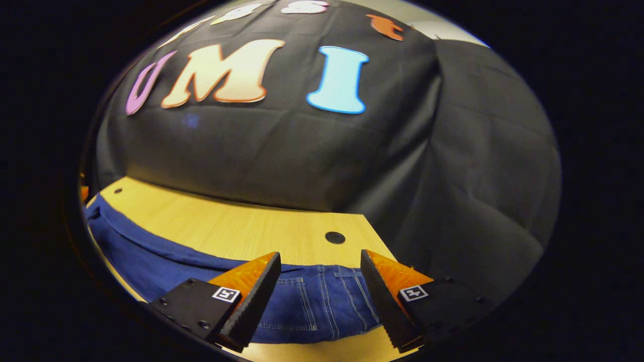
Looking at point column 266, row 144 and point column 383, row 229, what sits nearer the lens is point column 266, row 144.
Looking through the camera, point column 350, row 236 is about 40.9 cm away.
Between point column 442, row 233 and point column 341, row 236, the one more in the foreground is point column 341, row 236.
